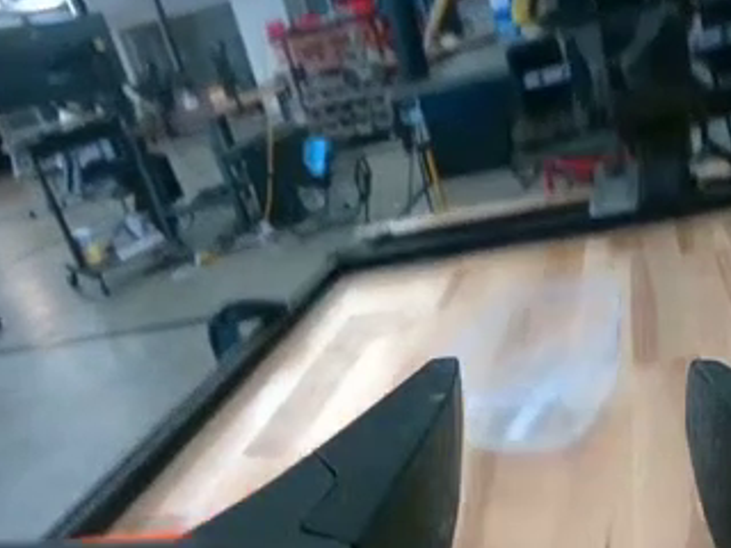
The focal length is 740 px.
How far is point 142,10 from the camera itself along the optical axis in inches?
149.15

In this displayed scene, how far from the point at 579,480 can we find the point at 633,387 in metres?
0.068

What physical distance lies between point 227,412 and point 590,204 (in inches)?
12.01

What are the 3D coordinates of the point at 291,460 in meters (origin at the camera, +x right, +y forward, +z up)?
(-0.036, 0.397, -0.096)

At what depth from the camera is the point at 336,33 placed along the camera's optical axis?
3.365 metres

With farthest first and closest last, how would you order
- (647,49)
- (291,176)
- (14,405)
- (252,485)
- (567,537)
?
(291,176) > (14,405) > (647,49) > (252,485) > (567,537)

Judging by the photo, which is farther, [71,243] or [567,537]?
[71,243]

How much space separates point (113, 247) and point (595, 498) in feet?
11.748

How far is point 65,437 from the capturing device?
2.327 m

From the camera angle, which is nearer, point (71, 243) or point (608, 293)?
point (608, 293)

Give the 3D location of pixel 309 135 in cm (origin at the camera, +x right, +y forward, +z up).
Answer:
(-23.7, 345.9, 62.8)

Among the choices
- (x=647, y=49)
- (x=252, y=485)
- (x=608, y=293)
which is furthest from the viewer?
(x=647, y=49)

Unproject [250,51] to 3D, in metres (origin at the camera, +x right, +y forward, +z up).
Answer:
(-0.541, 3.750, 1.085)

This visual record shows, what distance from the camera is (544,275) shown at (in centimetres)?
48.4

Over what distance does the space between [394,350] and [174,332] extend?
2429 mm

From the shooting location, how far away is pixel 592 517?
28.7 centimetres

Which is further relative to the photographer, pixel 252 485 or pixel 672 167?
pixel 672 167

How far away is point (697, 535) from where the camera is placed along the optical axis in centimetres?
25.9

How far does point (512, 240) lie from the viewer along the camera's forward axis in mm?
556

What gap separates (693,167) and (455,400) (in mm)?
533

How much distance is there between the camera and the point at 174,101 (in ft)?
12.633

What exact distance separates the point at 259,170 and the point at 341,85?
1.769 feet

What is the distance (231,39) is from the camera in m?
3.748
